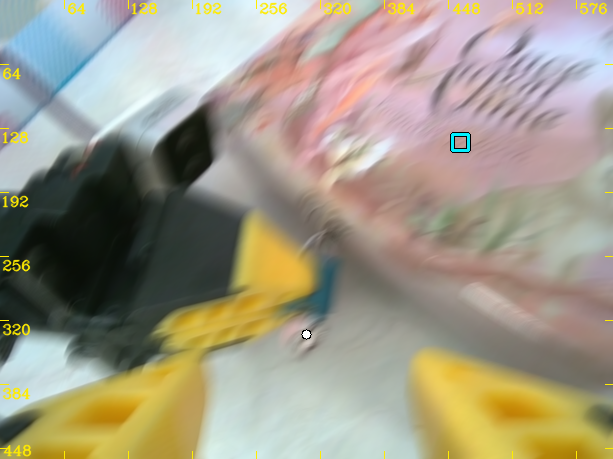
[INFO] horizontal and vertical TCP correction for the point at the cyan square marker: right 0.062m and up 0.037m
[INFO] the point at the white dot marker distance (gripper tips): 0.129m
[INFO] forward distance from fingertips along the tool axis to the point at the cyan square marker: 0.084m
